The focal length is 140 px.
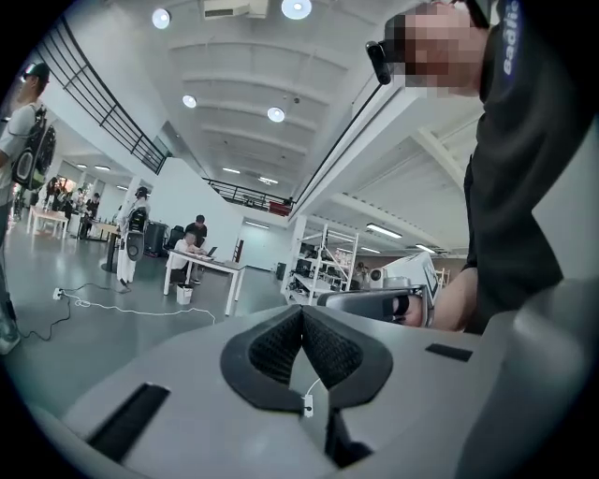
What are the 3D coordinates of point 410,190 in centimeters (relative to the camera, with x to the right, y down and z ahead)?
(197.4, -83.9, 208.4)

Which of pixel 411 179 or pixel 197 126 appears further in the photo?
pixel 197 126

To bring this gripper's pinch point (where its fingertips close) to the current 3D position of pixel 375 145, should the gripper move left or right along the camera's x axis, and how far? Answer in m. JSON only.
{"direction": "right", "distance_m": 0.762}

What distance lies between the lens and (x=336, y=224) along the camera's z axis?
491.4cm

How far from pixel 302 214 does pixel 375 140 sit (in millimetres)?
3121

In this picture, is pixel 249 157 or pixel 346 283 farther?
pixel 249 157

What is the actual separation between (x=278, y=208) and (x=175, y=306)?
5.550 metres

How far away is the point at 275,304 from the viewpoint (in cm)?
293.1

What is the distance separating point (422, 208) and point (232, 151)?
883.1 centimetres

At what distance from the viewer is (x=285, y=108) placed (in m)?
4.033

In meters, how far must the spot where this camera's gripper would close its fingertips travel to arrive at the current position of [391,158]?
2.226

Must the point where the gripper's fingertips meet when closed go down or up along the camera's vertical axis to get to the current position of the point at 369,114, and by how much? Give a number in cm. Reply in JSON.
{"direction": "up", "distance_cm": 132.1}

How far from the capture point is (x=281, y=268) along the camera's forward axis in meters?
6.404

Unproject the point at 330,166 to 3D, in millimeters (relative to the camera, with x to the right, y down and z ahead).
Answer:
(504, -1162, 2133)

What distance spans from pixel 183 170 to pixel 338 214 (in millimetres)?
5771

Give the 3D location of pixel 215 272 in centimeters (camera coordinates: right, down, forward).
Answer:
(-273.2, 115.7, 413.4)

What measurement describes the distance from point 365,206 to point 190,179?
571.9 centimetres

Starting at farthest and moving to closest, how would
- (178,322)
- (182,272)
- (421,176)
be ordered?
1. (182,272)
2. (421,176)
3. (178,322)

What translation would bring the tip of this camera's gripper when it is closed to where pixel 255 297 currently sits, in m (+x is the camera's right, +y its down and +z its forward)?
(-1.055, 1.349, 2.970)

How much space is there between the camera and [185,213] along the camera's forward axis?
4009 mm

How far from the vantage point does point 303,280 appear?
2629 mm

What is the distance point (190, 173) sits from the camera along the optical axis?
13.634 ft

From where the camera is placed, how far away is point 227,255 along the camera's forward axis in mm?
4383

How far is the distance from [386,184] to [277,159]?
6533 mm

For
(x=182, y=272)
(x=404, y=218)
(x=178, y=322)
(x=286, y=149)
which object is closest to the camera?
(x=178, y=322)

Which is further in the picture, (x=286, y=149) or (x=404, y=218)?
(x=286, y=149)

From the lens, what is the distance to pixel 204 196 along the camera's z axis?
4.259m
